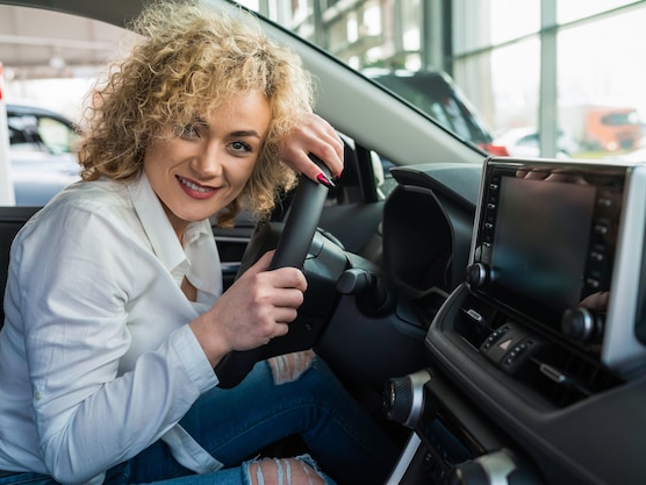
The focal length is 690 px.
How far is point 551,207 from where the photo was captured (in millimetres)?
847

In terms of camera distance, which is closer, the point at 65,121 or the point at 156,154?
the point at 156,154

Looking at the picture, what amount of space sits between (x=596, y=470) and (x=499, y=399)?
0.17 m

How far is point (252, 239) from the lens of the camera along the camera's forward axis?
52.2 inches

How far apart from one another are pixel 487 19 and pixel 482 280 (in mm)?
7925

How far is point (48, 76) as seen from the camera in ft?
52.8

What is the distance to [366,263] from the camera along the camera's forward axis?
1384 mm

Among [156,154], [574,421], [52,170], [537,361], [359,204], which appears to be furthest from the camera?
[52,170]

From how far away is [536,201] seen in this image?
34.8 inches

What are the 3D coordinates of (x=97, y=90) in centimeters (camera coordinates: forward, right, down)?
(125, -41, -28)

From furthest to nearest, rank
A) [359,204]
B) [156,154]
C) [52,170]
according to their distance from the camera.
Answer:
1. [52,170]
2. [359,204]
3. [156,154]

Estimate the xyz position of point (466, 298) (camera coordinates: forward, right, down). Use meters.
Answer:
(1.09, 0.23, 0.09)

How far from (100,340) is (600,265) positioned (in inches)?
26.0

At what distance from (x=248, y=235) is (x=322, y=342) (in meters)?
0.88

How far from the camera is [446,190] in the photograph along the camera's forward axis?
120cm

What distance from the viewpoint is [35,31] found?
39.5 ft

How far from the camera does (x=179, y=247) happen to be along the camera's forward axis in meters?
1.16

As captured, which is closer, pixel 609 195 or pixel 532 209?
pixel 609 195

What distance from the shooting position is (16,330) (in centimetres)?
108

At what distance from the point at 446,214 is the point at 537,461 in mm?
528

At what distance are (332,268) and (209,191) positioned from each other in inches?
10.8

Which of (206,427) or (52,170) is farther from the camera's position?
(52,170)

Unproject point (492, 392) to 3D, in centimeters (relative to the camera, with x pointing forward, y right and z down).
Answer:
(86, 21, 19)
